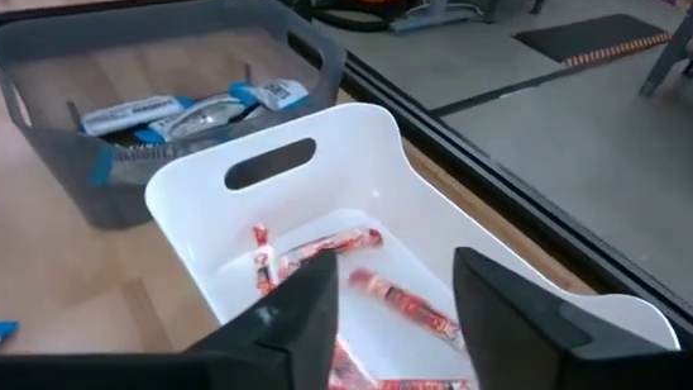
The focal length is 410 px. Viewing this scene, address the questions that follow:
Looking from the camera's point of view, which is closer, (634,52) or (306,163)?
(306,163)

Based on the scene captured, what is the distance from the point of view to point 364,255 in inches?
10.13

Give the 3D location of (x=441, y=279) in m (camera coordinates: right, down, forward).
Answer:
(0.057, 0.050, 0.242)

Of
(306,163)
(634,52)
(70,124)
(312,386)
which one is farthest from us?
(634,52)

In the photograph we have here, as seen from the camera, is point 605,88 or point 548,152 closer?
point 548,152

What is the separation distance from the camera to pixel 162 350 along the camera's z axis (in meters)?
0.211

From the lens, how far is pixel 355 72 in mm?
406

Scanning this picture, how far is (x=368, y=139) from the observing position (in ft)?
0.808

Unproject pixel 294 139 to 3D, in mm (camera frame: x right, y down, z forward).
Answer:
(-28, -30, 225)

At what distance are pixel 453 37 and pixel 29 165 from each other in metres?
2.774

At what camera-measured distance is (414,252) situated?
0.836 feet

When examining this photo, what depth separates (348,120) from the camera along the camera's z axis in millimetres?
239

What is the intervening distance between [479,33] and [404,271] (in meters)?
2.911

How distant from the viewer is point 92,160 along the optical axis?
0.222 metres

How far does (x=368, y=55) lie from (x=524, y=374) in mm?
2486

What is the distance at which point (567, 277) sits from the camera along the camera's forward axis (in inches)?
10.28

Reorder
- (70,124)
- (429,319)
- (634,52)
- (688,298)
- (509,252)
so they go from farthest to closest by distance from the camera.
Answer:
1. (634,52)
2. (688,298)
3. (70,124)
4. (429,319)
5. (509,252)

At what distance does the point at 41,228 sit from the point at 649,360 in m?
0.310

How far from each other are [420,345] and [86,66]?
1.064ft

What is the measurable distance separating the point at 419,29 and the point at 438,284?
2.790 meters

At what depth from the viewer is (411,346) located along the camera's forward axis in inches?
8.52

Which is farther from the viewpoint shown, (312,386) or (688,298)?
(688,298)

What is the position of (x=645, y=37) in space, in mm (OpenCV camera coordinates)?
(2227, -1173, 2942)
